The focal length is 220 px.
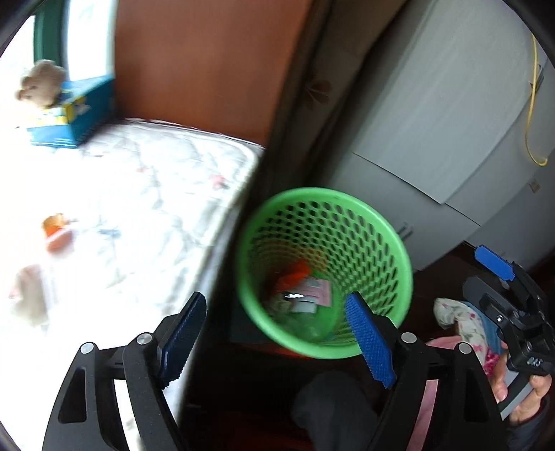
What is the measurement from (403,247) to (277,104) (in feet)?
0.964

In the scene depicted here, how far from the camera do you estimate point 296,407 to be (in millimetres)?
308

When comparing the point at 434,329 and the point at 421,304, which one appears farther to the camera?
the point at 421,304

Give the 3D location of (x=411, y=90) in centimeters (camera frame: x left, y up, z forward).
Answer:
(-30.5, 31.4, 36.0)

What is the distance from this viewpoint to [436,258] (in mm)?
818

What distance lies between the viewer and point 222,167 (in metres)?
0.270

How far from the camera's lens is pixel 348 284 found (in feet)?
1.522

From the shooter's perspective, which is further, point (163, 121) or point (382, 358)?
point (163, 121)

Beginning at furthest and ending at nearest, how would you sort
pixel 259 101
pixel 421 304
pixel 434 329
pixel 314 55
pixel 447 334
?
pixel 421 304 → pixel 434 329 → pixel 447 334 → pixel 314 55 → pixel 259 101

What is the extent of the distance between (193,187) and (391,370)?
251 mm

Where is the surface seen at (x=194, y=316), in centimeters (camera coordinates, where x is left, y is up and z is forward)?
(3.9, -4.2, 9.1)

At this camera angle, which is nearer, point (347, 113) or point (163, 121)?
point (163, 121)

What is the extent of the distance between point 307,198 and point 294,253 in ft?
0.508

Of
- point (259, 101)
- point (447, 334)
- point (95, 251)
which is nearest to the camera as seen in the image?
point (95, 251)

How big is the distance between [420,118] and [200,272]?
0.563 meters

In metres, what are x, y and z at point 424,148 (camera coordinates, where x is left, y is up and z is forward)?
(-0.389, 0.210, 0.459)

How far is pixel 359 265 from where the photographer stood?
0.421 meters

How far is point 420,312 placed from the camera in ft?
2.361

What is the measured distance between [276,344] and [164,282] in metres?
0.353

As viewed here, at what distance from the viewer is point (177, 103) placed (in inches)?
11.03

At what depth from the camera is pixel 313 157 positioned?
2.391 feet

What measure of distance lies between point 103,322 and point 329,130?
72.9cm

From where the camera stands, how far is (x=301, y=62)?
0.229 metres
